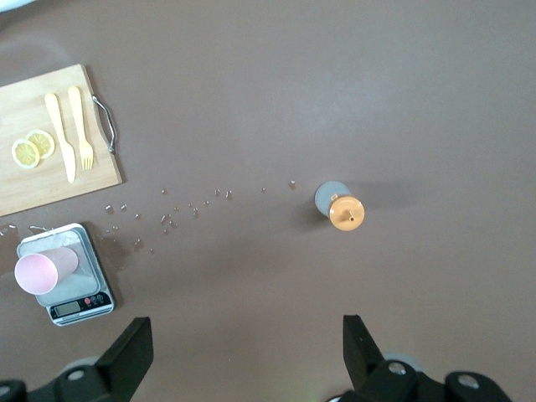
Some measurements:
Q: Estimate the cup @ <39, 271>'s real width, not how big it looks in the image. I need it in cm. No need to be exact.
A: 7
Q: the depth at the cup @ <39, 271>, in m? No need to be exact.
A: 0.57
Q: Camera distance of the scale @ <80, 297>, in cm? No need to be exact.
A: 68
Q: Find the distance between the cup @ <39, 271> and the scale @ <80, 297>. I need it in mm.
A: 130
